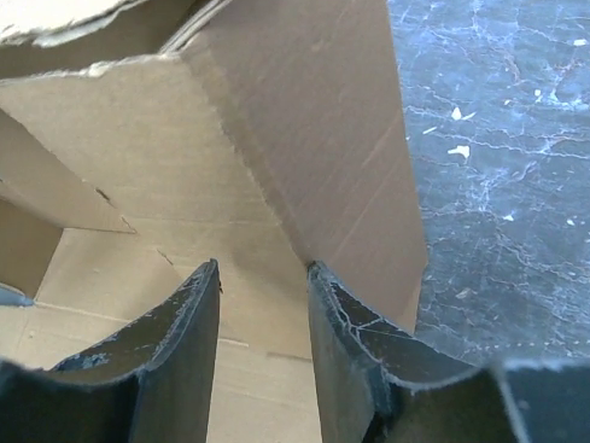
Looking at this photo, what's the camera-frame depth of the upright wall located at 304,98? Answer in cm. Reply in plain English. 11.6 centimeters or so.
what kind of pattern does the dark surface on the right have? it has thin pale veins running across it, like marble.
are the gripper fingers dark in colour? yes, the gripper fingers are dark grey or black.
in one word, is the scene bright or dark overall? bright
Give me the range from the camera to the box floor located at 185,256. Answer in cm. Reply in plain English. Estimated at 17.3 centimeters.
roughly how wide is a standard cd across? a standard cd is about 12 centimetres across.
